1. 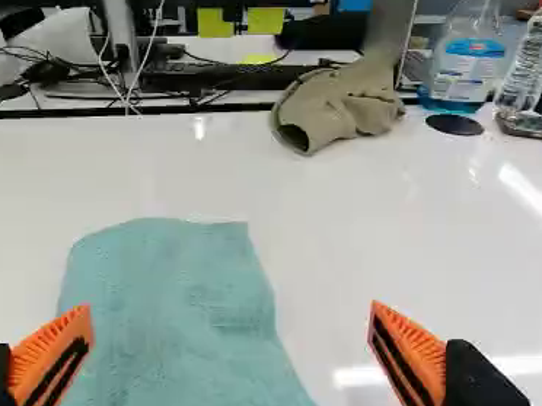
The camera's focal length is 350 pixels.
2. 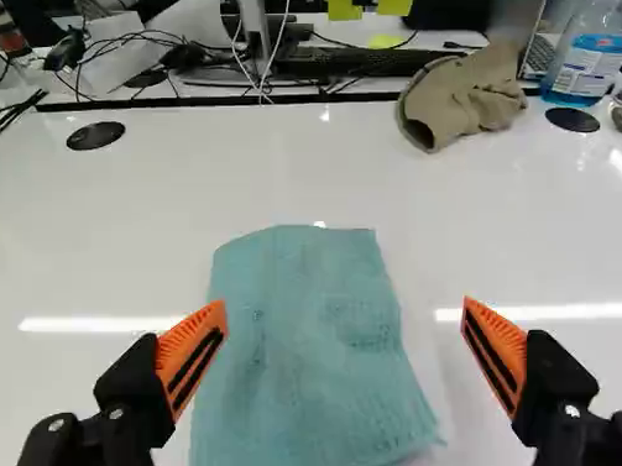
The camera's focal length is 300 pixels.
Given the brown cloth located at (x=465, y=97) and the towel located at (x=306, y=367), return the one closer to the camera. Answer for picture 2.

the towel

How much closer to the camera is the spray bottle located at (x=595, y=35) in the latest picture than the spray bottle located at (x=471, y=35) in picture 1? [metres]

0.191 m

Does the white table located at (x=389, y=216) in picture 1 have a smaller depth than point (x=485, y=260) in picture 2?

no

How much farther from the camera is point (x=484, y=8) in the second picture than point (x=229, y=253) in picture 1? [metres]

0.430 m

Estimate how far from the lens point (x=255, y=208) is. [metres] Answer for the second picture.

0.379 m

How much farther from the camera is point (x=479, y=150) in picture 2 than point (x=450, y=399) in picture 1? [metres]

0.311 m

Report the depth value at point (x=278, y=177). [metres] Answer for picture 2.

0.418 m

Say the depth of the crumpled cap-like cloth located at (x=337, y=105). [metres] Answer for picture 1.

0.593 m

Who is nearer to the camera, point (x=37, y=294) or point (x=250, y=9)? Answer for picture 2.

point (x=37, y=294)

